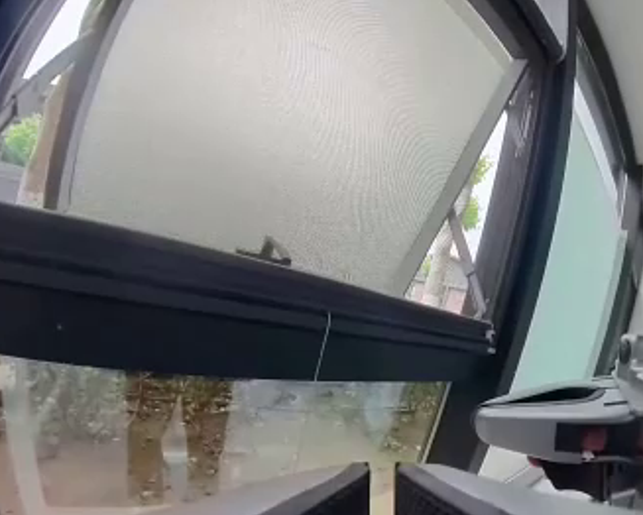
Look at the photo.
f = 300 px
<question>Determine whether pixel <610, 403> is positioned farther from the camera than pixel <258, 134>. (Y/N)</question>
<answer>N.</answer>
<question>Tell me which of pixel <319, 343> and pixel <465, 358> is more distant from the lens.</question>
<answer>Pixel <465, 358>.</answer>
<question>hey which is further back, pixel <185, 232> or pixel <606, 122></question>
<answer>Pixel <606, 122>.</answer>
